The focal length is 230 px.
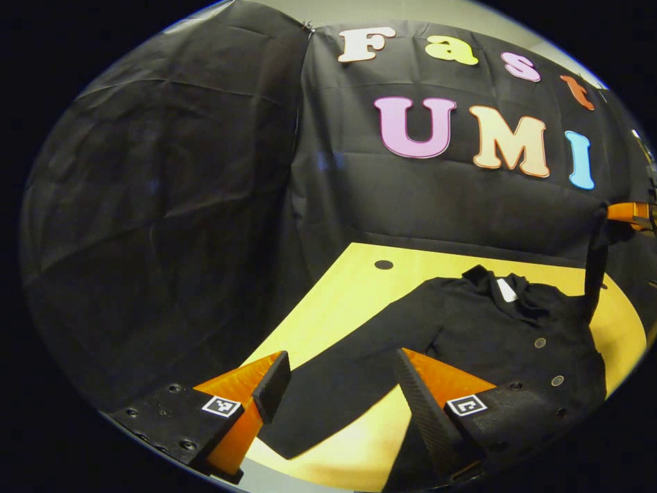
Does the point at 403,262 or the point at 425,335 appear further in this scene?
the point at 403,262

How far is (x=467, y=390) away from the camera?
66 millimetres

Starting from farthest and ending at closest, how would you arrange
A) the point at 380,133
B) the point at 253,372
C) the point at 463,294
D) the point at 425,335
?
the point at 380,133 → the point at 463,294 → the point at 425,335 → the point at 253,372

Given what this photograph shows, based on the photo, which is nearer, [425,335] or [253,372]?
[253,372]

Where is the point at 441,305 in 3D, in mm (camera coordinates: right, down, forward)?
(221, 132, 376)

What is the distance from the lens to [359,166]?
768 mm

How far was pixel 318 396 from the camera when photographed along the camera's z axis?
8.54 inches

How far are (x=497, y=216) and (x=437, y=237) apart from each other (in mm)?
250

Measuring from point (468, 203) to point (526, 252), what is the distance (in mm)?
339

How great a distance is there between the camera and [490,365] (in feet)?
0.700

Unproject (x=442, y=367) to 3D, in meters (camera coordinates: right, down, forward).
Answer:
(0.065, 0.080, 0.096)

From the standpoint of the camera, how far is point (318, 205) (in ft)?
2.938

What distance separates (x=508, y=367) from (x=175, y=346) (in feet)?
2.115

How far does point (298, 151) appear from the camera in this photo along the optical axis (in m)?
0.809

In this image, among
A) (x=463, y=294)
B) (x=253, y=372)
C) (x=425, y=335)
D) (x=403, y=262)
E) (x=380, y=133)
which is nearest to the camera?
(x=253, y=372)

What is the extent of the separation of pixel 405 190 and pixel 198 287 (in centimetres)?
72.8

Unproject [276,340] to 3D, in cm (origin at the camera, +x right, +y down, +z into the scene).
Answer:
(-8.6, 17.0, 31.6)

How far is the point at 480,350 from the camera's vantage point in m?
0.250

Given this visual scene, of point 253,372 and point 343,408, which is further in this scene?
point 343,408

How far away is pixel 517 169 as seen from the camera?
51.2cm

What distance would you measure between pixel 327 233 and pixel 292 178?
296 millimetres

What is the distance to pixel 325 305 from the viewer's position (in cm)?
40.3

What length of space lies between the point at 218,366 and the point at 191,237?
40.0 cm
